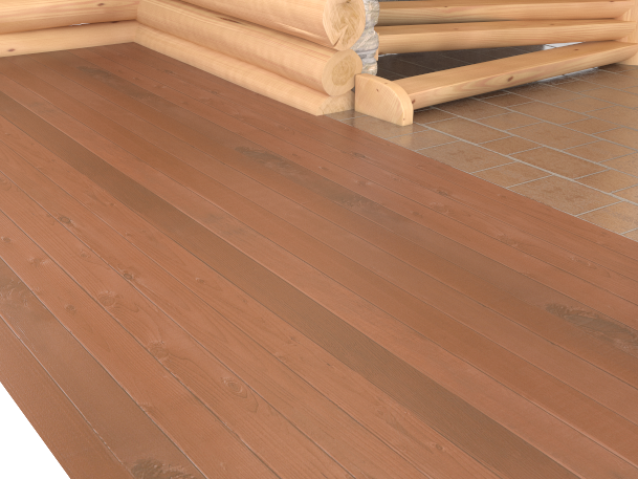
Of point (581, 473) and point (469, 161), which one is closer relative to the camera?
point (581, 473)

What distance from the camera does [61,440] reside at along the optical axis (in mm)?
3122

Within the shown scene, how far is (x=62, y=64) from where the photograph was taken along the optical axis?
8073 millimetres

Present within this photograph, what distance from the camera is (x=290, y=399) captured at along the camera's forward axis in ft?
11.0

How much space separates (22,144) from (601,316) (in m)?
3.87

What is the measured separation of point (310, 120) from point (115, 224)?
2.19m

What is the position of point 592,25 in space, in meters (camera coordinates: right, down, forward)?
(2.36, -1.84, 7.96)

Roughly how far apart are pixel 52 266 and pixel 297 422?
1699mm

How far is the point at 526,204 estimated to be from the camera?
514 cm

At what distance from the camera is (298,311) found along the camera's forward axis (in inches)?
156

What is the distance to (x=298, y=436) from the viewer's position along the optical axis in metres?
3.15

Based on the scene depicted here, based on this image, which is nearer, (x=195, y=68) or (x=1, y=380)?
(x=1, y=380)

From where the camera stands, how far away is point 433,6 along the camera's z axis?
304 inches

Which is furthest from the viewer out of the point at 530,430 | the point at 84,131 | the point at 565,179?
the point at 84,131

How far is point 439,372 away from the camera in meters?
3.53

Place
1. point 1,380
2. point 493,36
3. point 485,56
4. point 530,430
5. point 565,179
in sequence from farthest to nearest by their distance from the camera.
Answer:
point 485,56 → point 493,36 → point 565,179 → point 1,380 → point 530,430

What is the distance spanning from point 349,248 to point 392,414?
1423mm

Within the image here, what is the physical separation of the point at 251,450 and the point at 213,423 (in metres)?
0.21

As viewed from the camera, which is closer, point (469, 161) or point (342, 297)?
point (342, 297)

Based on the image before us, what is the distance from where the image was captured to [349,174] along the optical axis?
5.57 m

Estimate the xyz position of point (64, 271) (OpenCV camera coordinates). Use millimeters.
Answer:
(-1172, 150, 4306)

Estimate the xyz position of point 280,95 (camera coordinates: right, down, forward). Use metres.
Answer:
(-0.29, -1.09, 7.04)

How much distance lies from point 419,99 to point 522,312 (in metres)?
2.96
